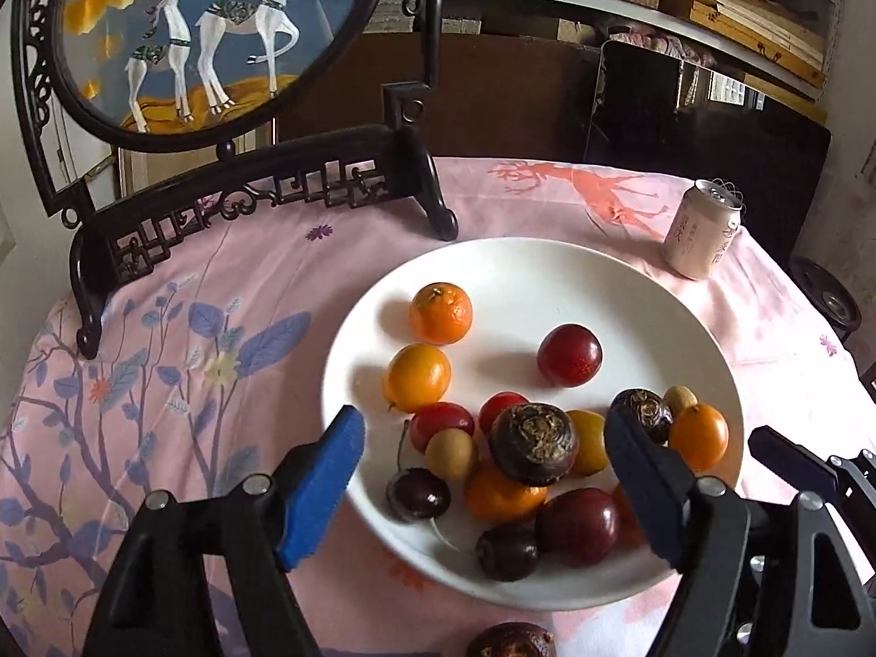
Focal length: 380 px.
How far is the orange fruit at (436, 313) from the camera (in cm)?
23.5
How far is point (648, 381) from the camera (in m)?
0.242
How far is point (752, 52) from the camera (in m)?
0.789
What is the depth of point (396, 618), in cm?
13.1
